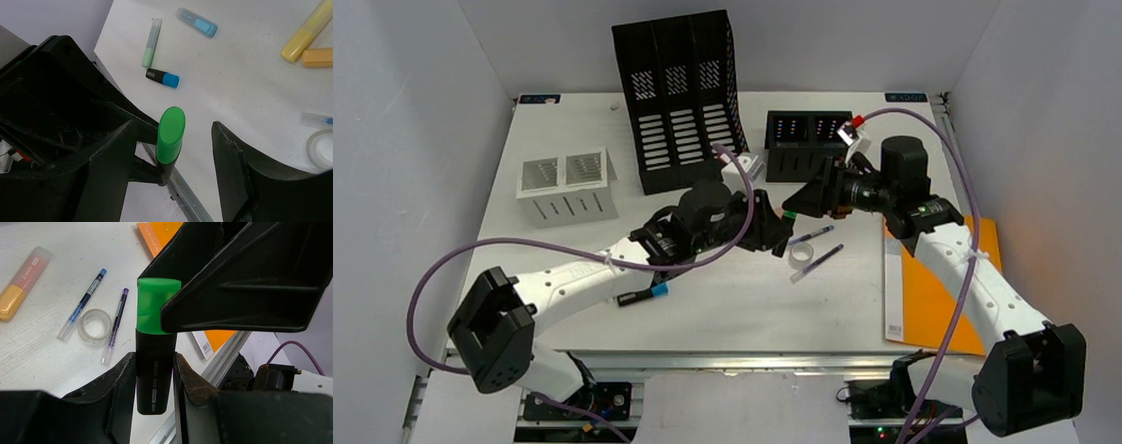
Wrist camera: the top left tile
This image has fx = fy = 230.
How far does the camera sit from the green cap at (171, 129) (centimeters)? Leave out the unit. 13.2
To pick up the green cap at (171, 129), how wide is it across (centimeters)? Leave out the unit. 1.4
